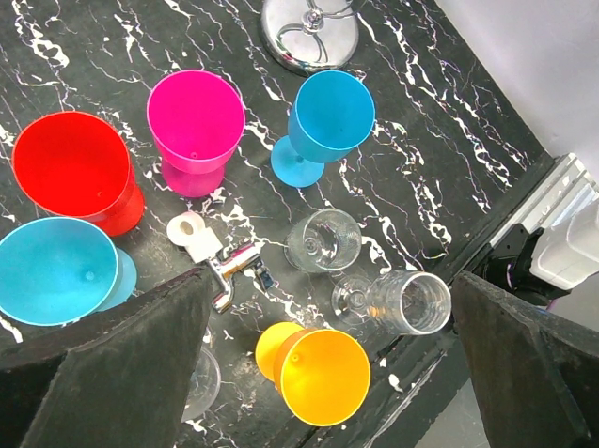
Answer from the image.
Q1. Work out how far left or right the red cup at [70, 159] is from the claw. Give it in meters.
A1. left by 0.238m

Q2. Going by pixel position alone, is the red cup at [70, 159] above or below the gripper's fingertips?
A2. above

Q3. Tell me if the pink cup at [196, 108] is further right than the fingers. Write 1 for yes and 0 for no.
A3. 0

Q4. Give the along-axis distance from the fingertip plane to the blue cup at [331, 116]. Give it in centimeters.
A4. 31.0cm

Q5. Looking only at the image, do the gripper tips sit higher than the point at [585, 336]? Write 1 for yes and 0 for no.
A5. 1

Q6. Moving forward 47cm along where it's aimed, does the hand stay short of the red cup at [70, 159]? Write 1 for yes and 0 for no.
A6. 0

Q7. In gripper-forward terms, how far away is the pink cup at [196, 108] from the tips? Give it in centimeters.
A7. 26.7cm

